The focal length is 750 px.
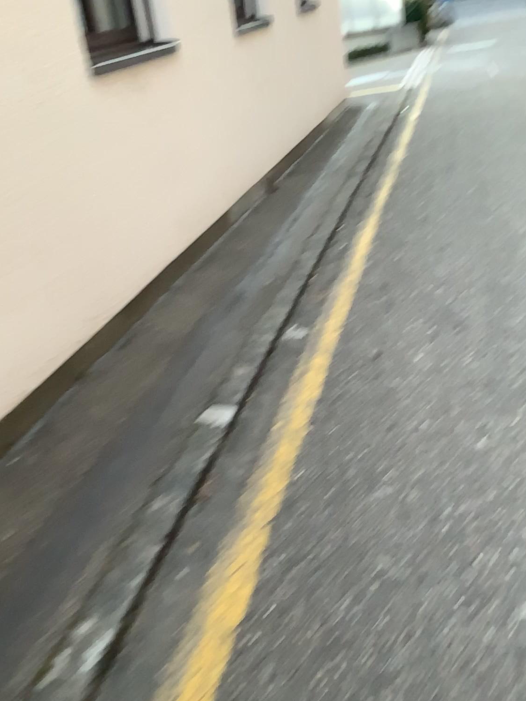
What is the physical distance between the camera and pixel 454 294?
141 inches

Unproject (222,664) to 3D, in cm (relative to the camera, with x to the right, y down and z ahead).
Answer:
(-9, 72, 169)

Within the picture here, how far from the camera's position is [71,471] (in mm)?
2454

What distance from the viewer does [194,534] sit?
2159 millimetres

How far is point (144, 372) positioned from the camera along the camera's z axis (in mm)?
3125

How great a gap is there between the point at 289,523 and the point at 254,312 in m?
1.67

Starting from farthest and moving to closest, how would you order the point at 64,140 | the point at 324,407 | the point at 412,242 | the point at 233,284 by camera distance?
the point at 412,242
the point at 233,284
the point at 64,140
the point at 324,407

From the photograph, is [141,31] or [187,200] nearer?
[141,31]

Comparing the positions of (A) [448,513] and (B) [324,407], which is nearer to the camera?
(A) [448,513]

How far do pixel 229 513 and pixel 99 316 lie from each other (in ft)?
4.62

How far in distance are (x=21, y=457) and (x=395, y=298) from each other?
1926 mm

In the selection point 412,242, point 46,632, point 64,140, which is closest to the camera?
point 46,632

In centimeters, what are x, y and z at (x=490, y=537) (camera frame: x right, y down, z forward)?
(59, 48, 194)

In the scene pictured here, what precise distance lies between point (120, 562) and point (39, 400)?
1036mm

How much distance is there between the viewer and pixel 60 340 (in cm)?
300

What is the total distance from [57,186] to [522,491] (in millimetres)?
2073

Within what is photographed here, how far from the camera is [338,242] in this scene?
4.58 metres

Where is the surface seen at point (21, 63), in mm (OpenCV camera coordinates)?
(-886, -1056, 2774)

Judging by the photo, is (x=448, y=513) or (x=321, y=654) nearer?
(x=321, y=654)

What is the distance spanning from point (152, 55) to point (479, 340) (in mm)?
2245

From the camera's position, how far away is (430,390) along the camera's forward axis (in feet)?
9.00

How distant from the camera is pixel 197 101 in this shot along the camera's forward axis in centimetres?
471

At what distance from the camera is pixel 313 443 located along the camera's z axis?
2527 millimetres
